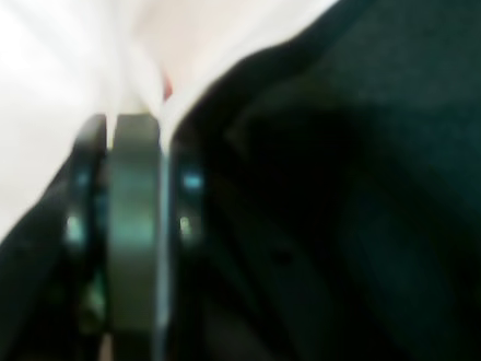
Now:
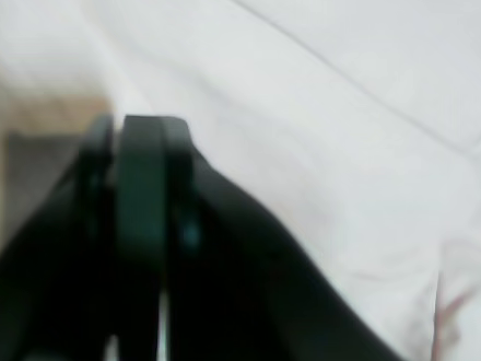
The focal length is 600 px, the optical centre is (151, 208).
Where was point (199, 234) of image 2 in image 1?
on the gripper
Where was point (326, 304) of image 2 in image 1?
on the gripper
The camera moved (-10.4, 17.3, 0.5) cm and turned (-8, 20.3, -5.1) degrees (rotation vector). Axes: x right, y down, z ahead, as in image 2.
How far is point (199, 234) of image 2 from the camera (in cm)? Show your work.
Same point in image 1: it moves with the camera, so can't triangulate
Depth by eye ≈ 9.2 cm
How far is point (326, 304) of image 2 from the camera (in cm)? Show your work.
Same point in image 1: it moves with the camera, so can't triangulate
Depth by eye ≈ 7.4 cm
